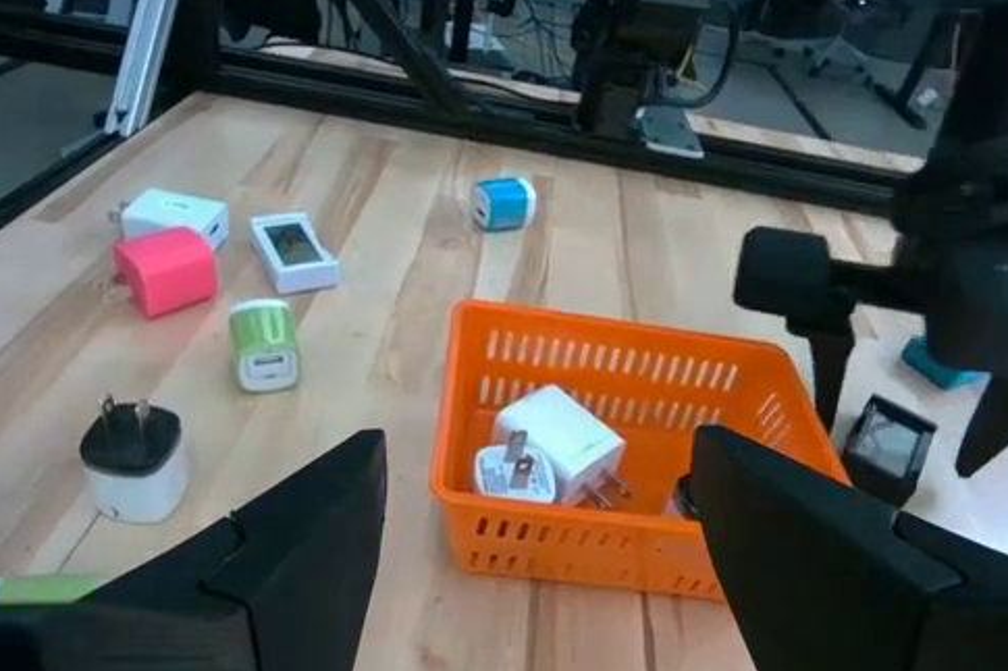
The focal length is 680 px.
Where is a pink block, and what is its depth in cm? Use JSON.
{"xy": [165, 260], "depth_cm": 33.7}
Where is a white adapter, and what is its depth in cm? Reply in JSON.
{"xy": [570, 437], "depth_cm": 28.7}
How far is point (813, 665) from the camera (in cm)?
7.5
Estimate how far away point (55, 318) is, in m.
0.34
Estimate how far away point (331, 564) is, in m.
0.08
